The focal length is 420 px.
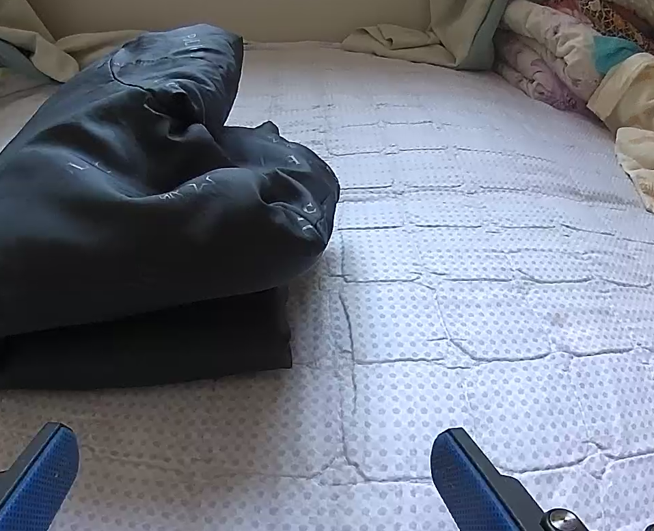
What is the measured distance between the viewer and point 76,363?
7.94 inches

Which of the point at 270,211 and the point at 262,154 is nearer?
the point at 270,211

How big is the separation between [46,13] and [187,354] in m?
1.107

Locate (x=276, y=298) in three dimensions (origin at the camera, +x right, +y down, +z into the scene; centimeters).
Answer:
(-2.9, 1.9, 23.9)

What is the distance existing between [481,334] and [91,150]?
10.09 inches

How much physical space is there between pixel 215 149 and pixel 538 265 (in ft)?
0.834

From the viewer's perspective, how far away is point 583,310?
26.9 cm

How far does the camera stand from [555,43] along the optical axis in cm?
59.1

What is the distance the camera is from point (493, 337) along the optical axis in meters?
0.252

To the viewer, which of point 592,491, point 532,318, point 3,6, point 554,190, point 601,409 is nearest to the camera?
point 592,491

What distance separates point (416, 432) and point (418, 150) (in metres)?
0.342

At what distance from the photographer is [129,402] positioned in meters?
0.211

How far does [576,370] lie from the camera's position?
0.746ft

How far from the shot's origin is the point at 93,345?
0.673ft

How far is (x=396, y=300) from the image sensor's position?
0.280 metres

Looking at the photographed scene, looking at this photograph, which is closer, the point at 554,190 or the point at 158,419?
the point at 158,419

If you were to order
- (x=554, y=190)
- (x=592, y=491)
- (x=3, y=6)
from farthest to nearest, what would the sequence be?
(x=3, y=6)
(x=554, y=190)
(x=592, y=491)

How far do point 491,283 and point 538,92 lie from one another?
1.917ft

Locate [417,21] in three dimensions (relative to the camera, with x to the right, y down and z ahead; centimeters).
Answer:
(24.8, -60.6, 91.2)

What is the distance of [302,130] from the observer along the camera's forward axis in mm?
516

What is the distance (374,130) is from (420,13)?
63.0cm

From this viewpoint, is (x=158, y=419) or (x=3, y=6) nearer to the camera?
(x=158, y=419)

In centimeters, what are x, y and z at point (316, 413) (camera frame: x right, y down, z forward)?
(-0.4, 7.7, 21.3)
